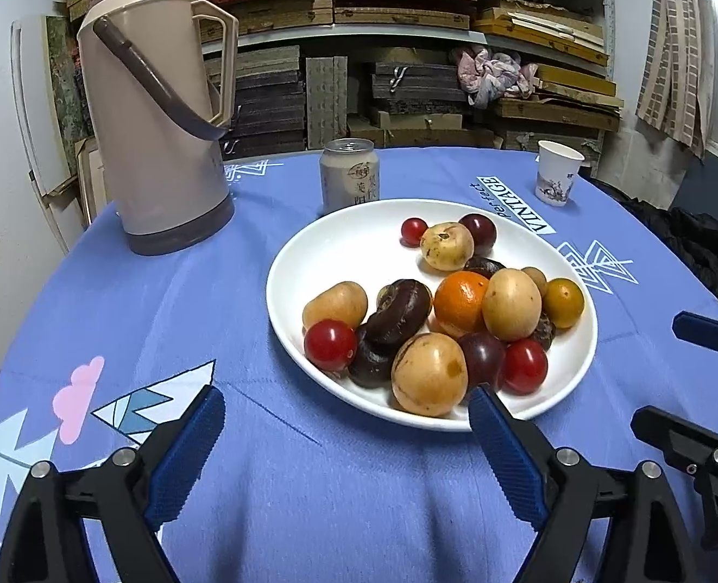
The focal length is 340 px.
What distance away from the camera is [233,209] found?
41.3cm

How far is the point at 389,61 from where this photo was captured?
1.086 metres

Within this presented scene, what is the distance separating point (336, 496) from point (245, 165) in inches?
20.79

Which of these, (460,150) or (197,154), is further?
(460,150)

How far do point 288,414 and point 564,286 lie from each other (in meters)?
0.213

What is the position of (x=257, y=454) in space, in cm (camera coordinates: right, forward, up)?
(-6.0, 17.5, -9.7)

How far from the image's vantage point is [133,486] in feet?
0.188

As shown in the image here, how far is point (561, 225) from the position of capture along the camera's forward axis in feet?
1.244

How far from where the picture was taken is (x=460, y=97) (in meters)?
1.150

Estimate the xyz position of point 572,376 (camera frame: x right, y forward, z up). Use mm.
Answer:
(130, 168, -51)

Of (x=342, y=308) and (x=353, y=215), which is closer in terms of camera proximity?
(x=342, y=308)

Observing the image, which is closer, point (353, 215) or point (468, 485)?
point (468, 485)

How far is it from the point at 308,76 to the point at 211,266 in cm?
110.6

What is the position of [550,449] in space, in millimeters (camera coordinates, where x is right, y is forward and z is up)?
(52, 72, -42)

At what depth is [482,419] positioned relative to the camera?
3.97 inches

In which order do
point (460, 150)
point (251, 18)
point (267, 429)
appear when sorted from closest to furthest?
point (267, 429)
point (460, 150)
point (251, 18)

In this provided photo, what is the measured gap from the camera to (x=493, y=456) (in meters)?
0.088

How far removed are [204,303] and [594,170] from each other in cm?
181.8

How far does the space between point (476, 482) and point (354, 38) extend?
140.2cm

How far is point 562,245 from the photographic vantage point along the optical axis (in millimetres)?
341

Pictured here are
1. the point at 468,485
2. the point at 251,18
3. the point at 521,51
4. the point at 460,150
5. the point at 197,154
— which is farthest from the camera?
the point at 521,51

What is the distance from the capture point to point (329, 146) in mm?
337

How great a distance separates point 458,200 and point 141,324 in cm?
39.8
